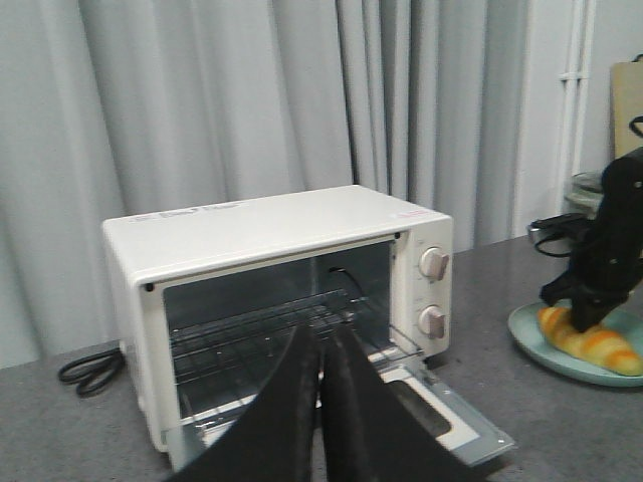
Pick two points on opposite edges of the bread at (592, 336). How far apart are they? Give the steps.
Actual size ≈ 5.0 cm
Endpoints: (582, 358), (599, 323)
Size in pixels = √((599 − 582)² + (358 − 323)²) = 39 px
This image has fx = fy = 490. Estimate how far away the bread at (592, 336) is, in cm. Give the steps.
Depth = focal length × actual size ÷ size in pixels = 490 × 5.0 ÷ 39 = 62.8 cm
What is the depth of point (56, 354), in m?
0.69
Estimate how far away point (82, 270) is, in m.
0.68
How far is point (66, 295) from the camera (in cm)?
67.9
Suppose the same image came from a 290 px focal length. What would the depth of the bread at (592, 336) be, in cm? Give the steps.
Depth = focal length × actual size ÷ size in pixels = 290 × 5.0 ÷ 39 = 37.2 cm
